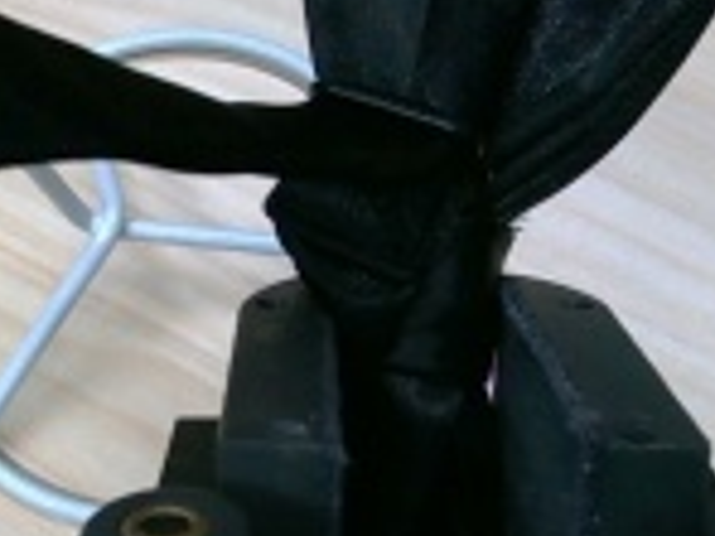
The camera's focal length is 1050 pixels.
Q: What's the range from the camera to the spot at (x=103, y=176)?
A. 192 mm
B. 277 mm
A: B.
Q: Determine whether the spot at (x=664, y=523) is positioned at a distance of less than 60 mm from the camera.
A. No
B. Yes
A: A.
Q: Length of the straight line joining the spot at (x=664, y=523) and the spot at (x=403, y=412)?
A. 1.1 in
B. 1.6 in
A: A.
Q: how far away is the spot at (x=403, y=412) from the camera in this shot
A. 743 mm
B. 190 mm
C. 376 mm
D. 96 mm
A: D.
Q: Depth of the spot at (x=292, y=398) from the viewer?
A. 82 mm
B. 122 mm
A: A.
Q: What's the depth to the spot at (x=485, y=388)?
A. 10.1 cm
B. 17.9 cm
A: A.
